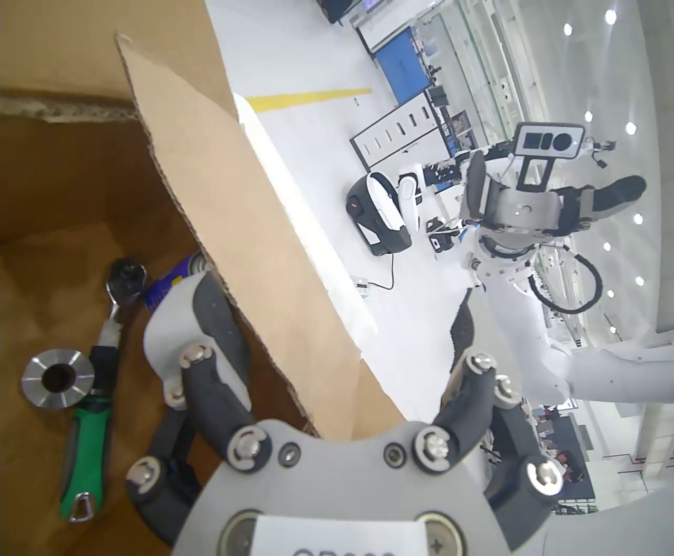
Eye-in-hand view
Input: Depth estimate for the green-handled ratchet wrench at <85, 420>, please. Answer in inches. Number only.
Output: 6.6
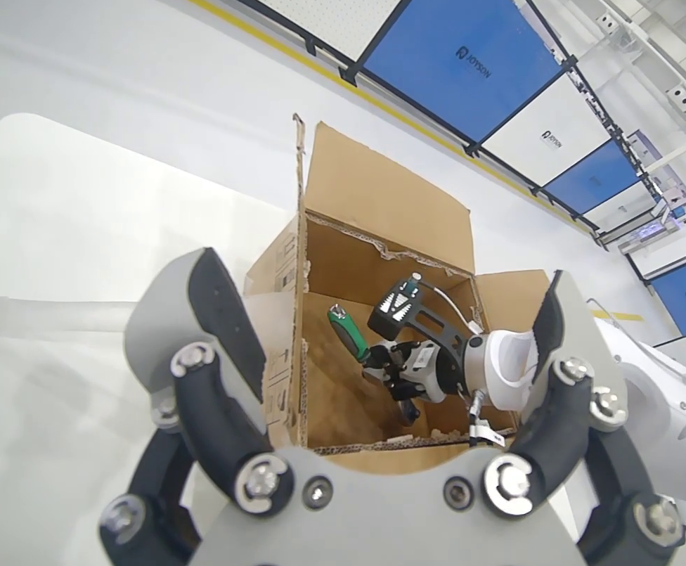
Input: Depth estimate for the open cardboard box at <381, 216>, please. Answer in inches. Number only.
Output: 16.8
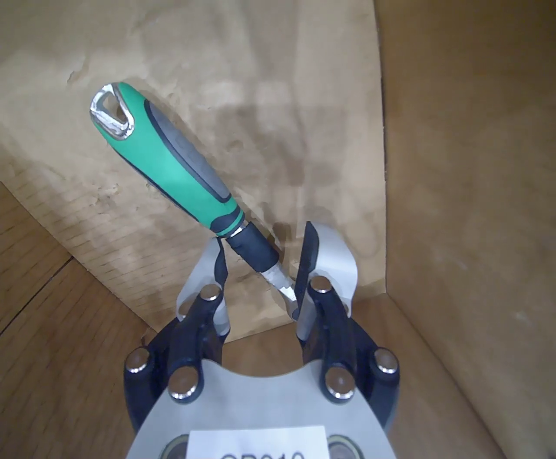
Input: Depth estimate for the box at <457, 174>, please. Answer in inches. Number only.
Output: 3.6
